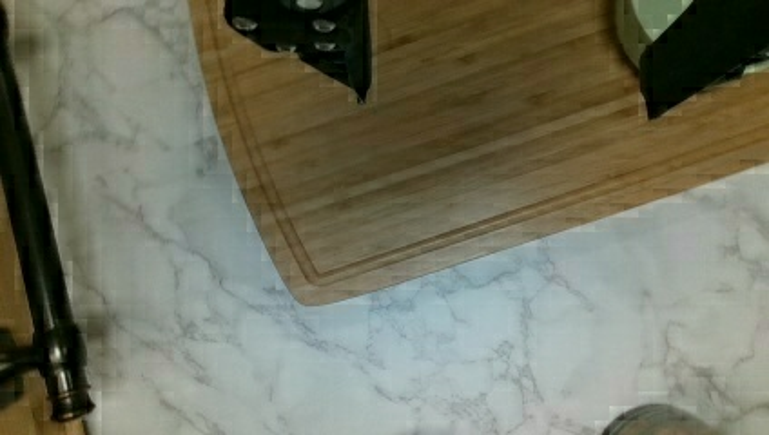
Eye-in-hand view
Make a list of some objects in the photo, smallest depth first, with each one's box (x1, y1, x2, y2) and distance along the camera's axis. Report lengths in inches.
1. black metal rail: [0, 5, 94, 420]; 13.1 in
2. wooden cutting board: [0, 187, 85, 435]; 14.3 in
3. wooden cutting board: [190, 0, 769, 304]; 16.0 in

